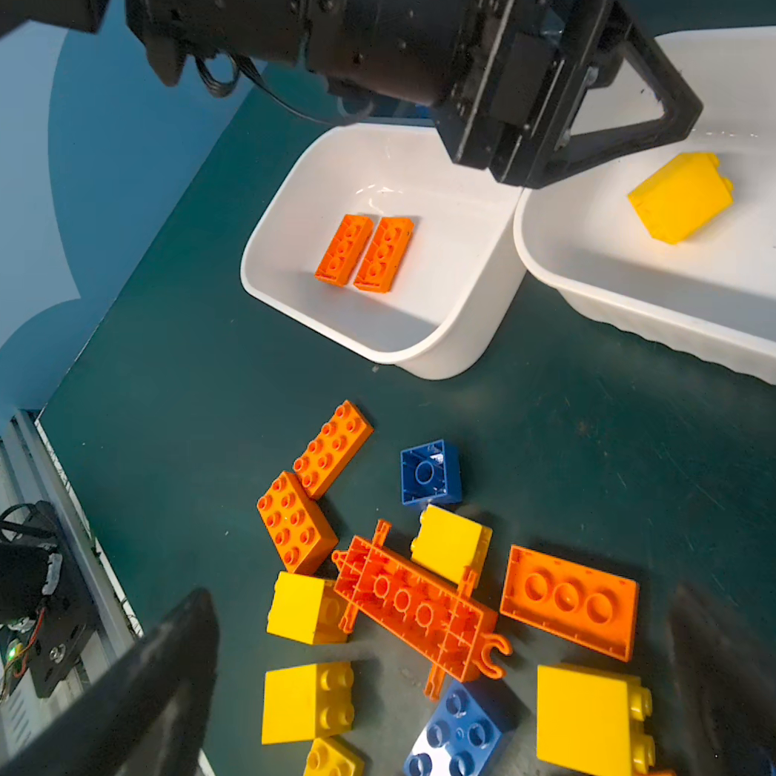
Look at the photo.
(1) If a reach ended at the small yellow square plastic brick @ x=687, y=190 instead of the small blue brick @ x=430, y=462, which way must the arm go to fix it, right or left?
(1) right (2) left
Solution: (2)
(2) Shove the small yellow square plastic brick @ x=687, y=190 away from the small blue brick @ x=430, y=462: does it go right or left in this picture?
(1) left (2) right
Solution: (2)
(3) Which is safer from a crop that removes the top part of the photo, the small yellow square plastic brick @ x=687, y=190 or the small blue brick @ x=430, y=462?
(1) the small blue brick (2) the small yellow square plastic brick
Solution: (1)
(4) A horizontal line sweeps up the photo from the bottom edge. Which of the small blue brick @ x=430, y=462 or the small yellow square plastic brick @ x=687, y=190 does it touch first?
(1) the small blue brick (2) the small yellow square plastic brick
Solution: (1)
